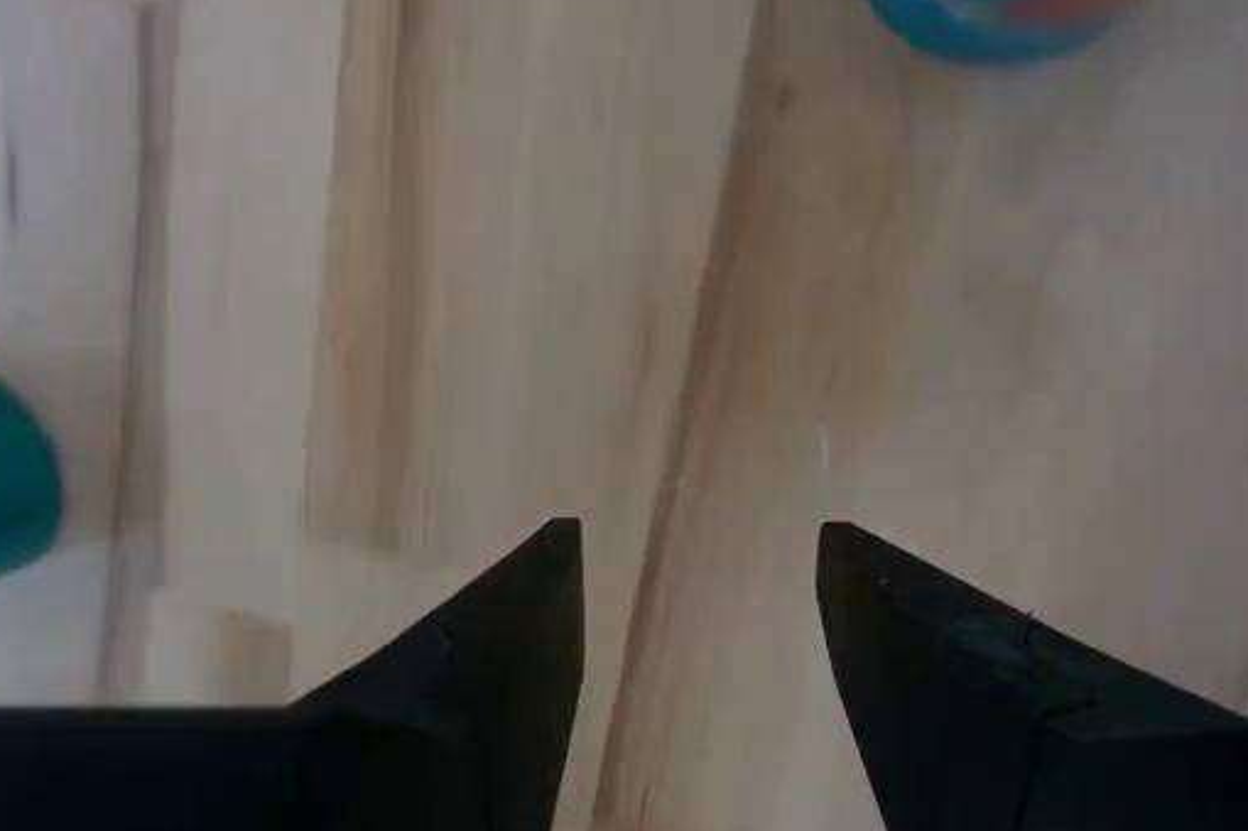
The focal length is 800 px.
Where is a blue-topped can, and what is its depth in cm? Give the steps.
Location: (969, 18)
Edge pixels: (886, 20), (1114, 20)
Apparent size = 1114 - 886 = 228 px
True size ≈ 4.3 cm
Distance from the camera = focal length × true size / apparent size = 800 × 4.3 / 228 = 15.1 cm
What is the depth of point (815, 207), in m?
0.172
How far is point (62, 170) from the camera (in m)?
0.205
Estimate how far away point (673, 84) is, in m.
0.172
